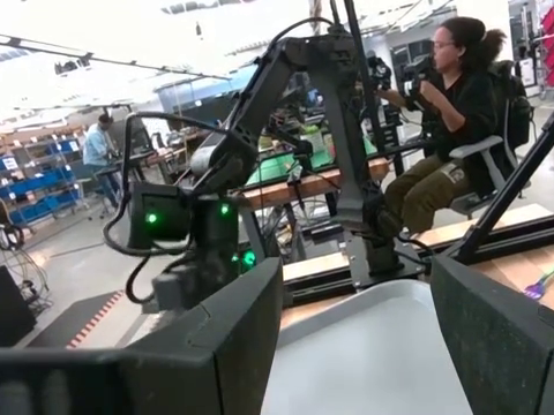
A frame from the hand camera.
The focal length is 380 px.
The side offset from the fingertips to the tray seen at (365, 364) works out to 4 cm right.
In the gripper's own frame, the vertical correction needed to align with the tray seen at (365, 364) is 30 cm down.
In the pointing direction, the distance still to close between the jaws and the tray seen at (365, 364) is 29 cm.
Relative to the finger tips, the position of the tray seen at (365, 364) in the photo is lower.
